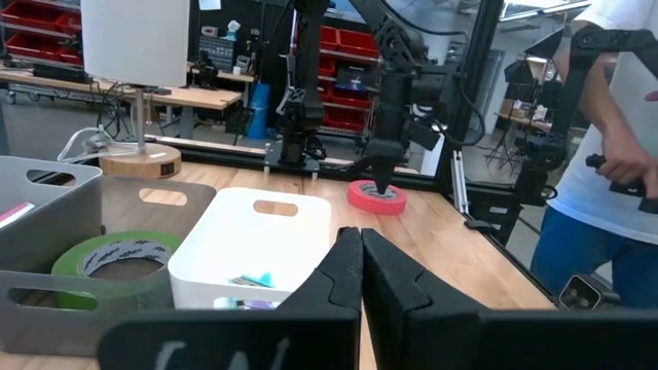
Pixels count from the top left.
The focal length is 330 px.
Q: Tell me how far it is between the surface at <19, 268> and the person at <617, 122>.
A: In the real scene, the surface at <19, 268> and the person at <617, 122> are separated by 88.6 cm, point to point.
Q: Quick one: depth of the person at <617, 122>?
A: The camera sees the person at <617, 122> at a depth of 60.8 cm.
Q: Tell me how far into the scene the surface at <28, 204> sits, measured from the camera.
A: Seen from the camera, the surface at <28, 204> lies at a depth of 40.7 cm.
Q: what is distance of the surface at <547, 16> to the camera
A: The surface at <547, 16> appears at a camera distance of 464.0 cm.
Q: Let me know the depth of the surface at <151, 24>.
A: From where the picture was taken, the surface at <151, 24> is about 53.3 cm away.
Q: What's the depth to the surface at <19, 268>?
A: The depth of the surface at <19, 268> is 29.2 cm.
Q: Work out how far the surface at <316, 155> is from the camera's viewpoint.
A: Along the camera's viewing axis, the surface at <316, 155> is 80.6 cm out.
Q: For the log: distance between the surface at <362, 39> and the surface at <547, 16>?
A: The distance separating the surface at <362, 39> and the surface at <547, 16> is roughly 264.3 cm.
